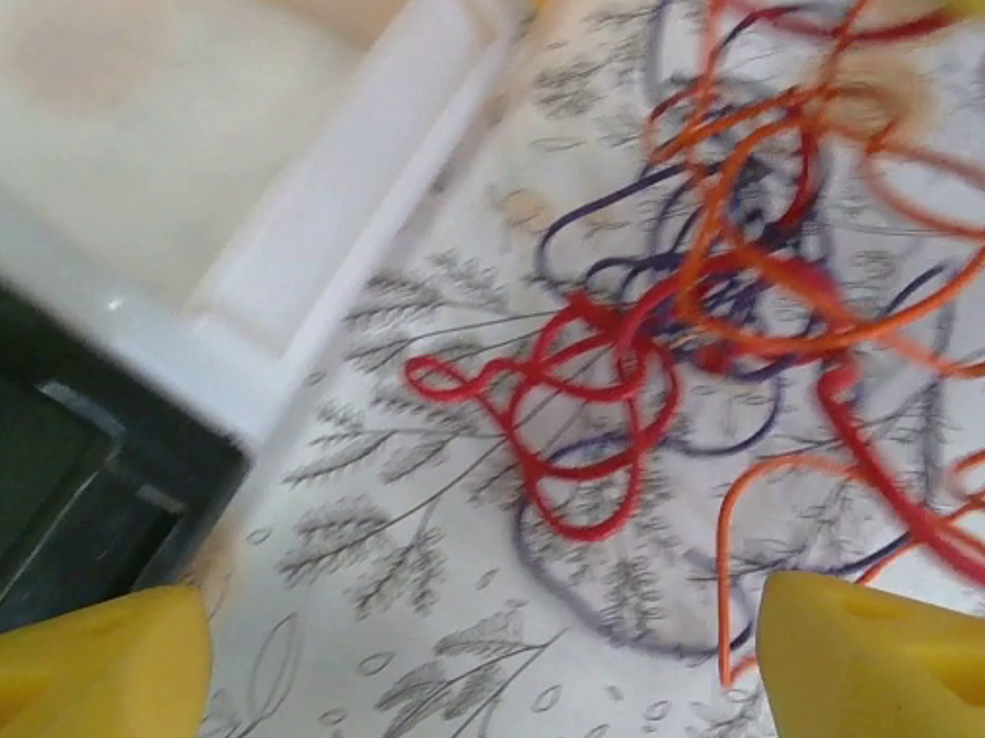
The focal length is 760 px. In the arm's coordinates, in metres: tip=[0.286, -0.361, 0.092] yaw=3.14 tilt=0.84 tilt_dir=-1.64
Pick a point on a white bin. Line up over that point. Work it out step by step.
White bin: at (129, 86)
Spot straight below the gripper: (456, 629)
Offset right in the image ≈ -0.086 m
Offset up in the image ≈ 0.135 m
Image right, in the arm's axes = (cos(yaw), sin(yaw)) = (cos(3.14), sin(3.14)) = (-1.000, 0.002)
Image up, in the arm's axes = (-sin(yaw), cos(yaw)) = (-0.002, -1.000)
Move = offset right × image right + offset up × image up = -0.086 × (-1.000, 0.002) + 0.135 × (-0.002, -1.000) = (0.086, -0.135) m
Target = tip + move = (0.286, -0.361) + (0.086, -0.135) = (0.372, -0.496) m
Distance to move = √(0.086² + (-0.135)²) = 0.160 m
Lined up before moving (within 0.02 m)? 0.160 ≥ 0.02, so no
